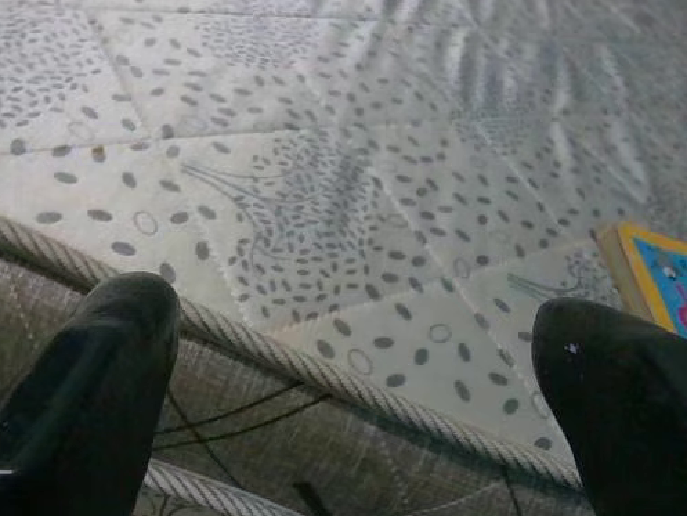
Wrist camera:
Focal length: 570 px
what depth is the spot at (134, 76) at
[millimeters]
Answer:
268 millimeters.
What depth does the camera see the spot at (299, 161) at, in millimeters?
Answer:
About 274 millimeters from the camera.
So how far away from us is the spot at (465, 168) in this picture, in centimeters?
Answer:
Estimated at 32.5 centimeters.
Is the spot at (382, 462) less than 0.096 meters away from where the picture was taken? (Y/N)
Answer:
N.
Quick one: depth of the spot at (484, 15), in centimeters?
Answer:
Somewhere near 48.4 centimeters.
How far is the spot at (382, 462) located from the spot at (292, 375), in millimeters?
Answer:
Roughly 49 millimeters.
